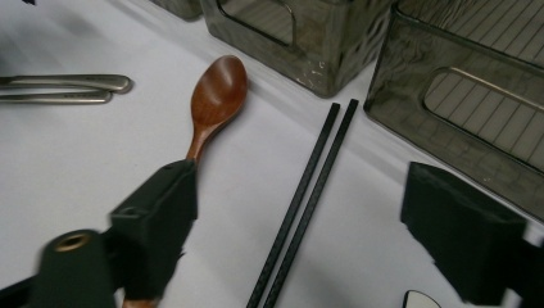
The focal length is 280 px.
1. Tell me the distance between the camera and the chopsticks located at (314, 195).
16.9 centimetres
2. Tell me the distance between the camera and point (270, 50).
22.0 centimetres
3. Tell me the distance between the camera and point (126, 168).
19.4 centimetres
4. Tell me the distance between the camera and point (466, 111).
19.4 centimetres
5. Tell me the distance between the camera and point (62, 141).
21.2 centimetres
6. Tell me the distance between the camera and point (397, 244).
15.3 centimetres
